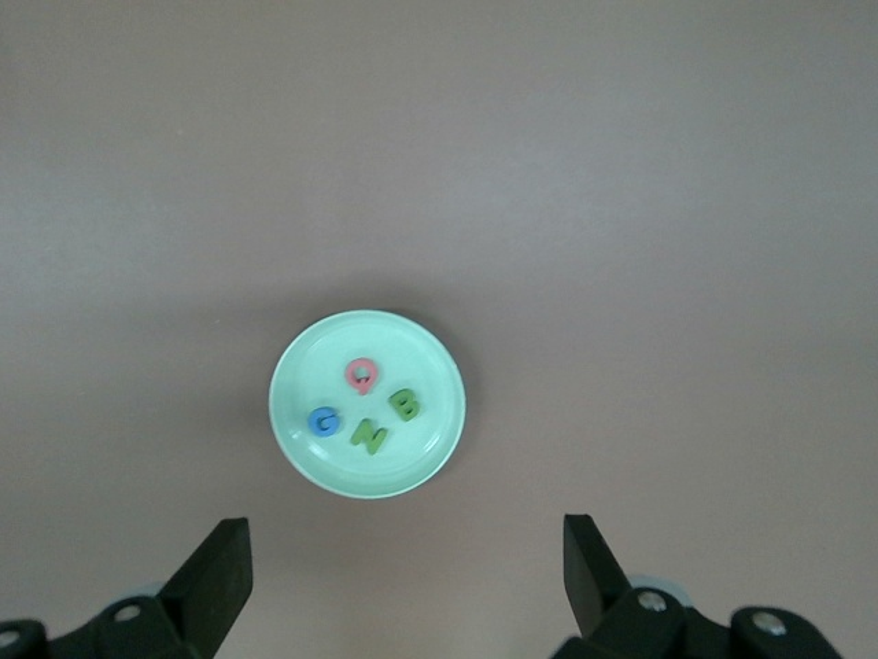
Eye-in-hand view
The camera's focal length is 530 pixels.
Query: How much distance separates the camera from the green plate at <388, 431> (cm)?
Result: About 56.6 cm
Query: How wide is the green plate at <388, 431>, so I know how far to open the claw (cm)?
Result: About 19.8 cm
